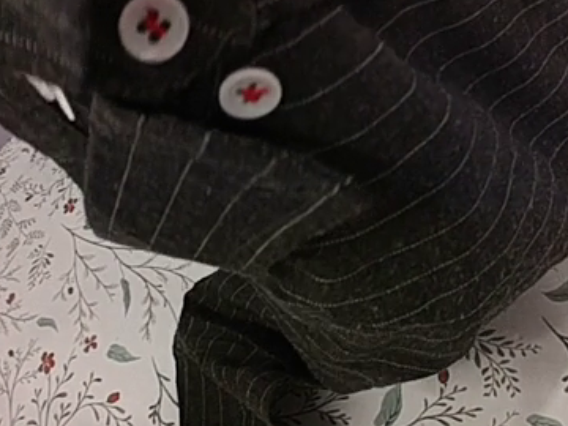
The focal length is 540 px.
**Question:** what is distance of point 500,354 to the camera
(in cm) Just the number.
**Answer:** 26.0

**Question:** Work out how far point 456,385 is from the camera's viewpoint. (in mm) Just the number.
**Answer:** 260

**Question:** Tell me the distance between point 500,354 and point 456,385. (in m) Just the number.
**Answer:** 0.029

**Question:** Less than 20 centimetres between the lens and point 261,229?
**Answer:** Yes.

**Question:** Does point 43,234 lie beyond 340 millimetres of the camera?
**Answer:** Yes.

